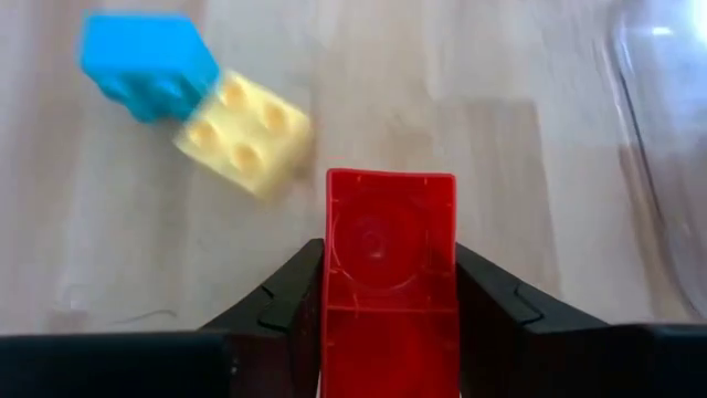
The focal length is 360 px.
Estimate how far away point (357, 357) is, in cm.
7.9
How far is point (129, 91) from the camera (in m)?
0.11
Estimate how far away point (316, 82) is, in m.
0.14
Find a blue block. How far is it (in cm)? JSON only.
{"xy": [144, 61], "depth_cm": 10.8}
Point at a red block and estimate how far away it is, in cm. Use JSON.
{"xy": [389, 275], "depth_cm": 8.2}
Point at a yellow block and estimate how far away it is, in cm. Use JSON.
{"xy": [244, 132], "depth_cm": 11.5}
